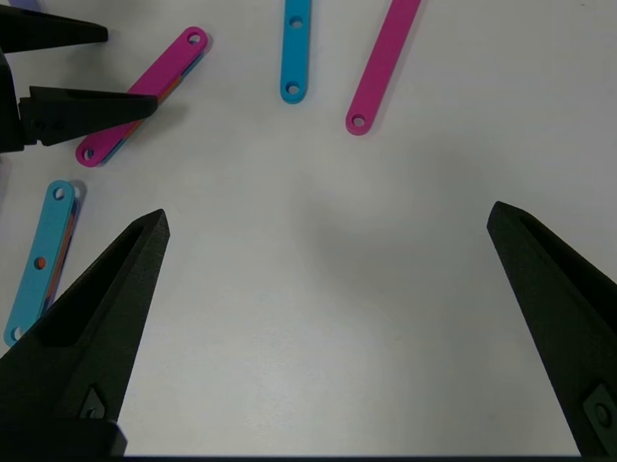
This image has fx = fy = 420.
> Give the range difference of the surface at (99, 139) relative to the surface at (472, 411).
3.9 centimetres.
> How far is the surface at (419, 307) from me, looking through this camera?
26.6 centimetres.
> Measure the straight-line distance from the surface at (493, 110) to the surface at (435, 189).
6.7 centimetres.
> Looking at this photo, what's the depth of the surface at (23, 289)?
28.0 centimetres.
> What depth would a depth sensor at the camera report for the surface at (493, 110)?
28.3 centimetres.
> Give me the range from the camera to the surface at (214, 312).
27.7 centimetres.
